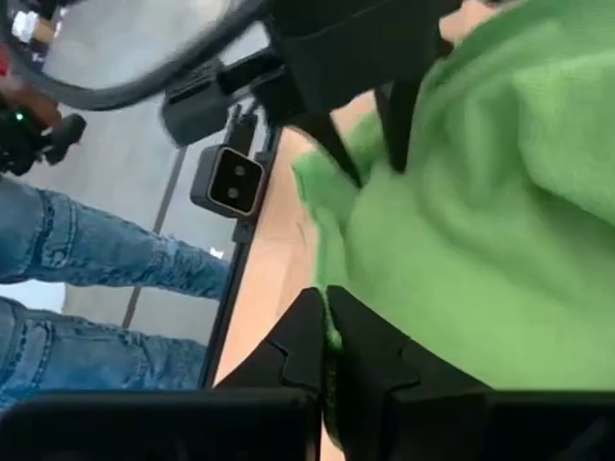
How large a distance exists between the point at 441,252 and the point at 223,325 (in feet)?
0.566

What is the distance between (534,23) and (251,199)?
0.669 ft

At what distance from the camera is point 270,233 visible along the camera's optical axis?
31.3cm

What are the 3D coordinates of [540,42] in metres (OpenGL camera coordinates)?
(0.109, 0.089, -0.203)

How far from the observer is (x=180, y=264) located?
1069 mm

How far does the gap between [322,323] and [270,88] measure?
13.7cm

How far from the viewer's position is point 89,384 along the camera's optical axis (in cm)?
76.2

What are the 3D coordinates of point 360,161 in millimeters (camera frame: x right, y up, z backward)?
(32, 42, -259)

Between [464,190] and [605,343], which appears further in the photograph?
[464,190]

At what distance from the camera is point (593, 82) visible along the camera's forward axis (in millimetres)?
168

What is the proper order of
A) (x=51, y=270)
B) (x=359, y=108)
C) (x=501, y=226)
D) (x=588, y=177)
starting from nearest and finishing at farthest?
1. (x=588, y=177)
2. (x=501, y=226)
3. (x=359, y=108)
4. (x=51, y=270)

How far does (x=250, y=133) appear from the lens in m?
0.332

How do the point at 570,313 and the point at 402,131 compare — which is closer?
the point at 570,313

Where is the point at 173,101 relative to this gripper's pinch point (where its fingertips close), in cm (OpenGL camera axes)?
(-6.4, 7.8, -7.7)

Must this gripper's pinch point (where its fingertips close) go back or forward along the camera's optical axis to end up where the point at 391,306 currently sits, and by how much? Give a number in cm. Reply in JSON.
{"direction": "forward", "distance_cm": 12.1}

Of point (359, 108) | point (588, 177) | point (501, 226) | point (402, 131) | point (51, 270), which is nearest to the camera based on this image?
point (588, 177)

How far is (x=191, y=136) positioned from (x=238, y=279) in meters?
0.151

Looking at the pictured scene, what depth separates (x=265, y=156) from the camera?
1.115ft

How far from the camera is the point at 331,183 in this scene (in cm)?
26.0

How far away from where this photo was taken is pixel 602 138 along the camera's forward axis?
168 mm

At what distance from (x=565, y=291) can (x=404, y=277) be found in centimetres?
7.5

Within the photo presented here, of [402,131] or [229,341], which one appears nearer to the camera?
[402,131]

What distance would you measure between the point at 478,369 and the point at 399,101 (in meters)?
0.134

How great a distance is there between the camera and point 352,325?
82mm

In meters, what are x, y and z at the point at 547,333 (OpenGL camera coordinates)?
(0.103, -0.045, -0.185)

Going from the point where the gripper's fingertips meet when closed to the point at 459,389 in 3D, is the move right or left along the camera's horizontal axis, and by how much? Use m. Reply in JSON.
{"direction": "right", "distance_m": 0.018}

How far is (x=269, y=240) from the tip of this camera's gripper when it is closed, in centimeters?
20.6
